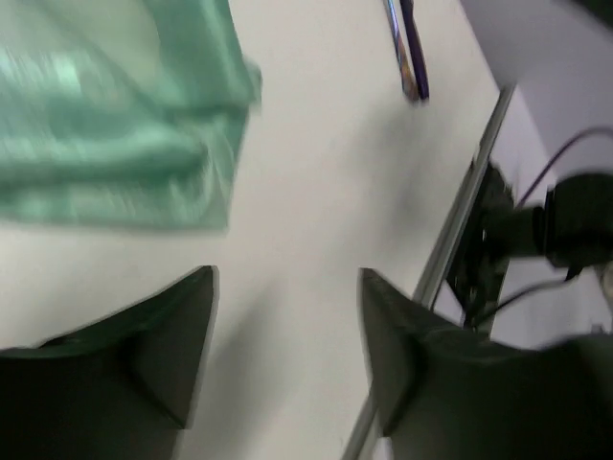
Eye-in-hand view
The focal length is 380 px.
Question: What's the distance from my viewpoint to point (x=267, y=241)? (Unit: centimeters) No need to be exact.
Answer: About 25 cm

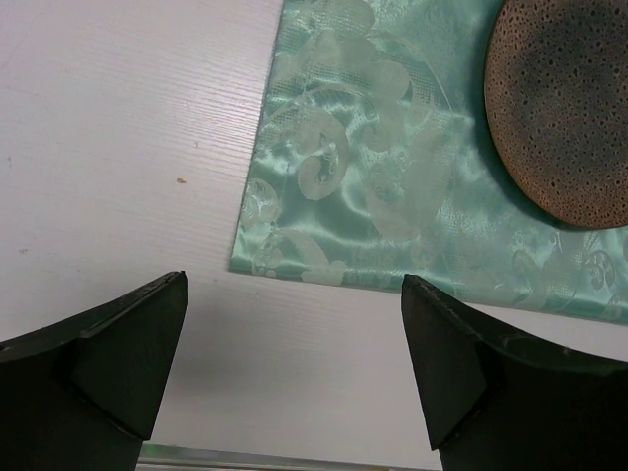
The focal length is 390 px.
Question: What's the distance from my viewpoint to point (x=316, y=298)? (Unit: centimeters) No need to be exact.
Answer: About 32 cm

